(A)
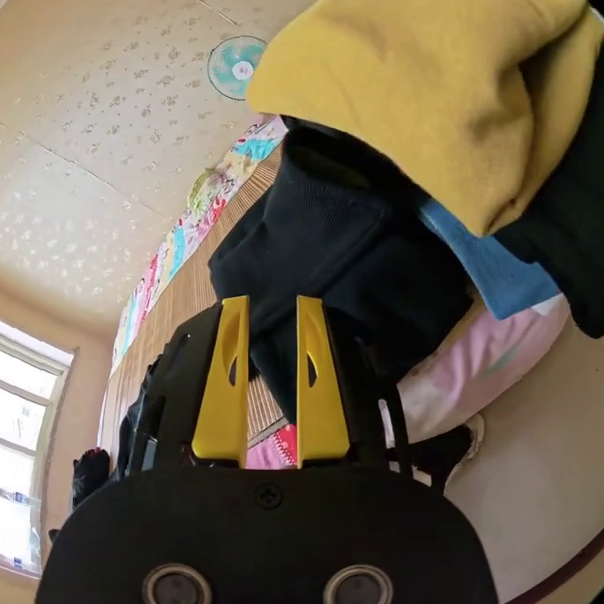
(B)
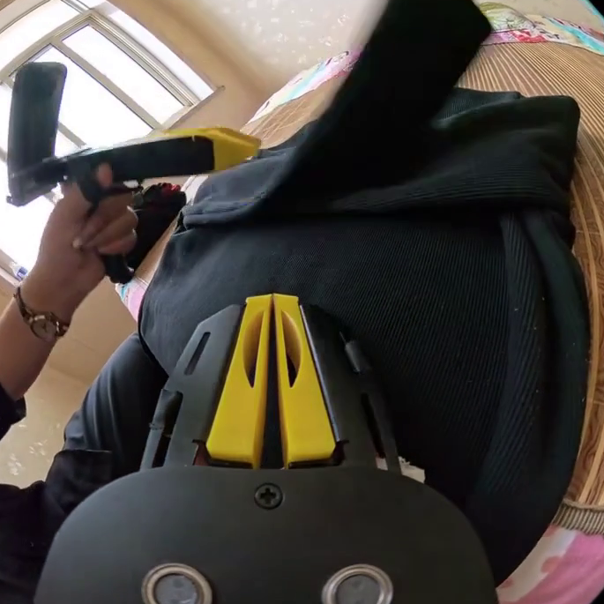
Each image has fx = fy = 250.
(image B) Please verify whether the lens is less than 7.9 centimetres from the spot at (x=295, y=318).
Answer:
no
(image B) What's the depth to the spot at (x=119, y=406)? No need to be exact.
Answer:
around 27 centimetres
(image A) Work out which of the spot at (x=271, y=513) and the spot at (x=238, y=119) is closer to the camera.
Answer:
the spot at (x=271, y=513)
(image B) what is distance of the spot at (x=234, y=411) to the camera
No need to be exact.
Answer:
around 7 centimetres
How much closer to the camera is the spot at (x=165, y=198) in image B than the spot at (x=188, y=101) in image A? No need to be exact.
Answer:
47 centimetres
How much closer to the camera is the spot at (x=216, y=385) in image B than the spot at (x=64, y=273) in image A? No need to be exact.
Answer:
122 centimetres
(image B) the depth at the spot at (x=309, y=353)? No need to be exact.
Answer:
around 9 centimetres
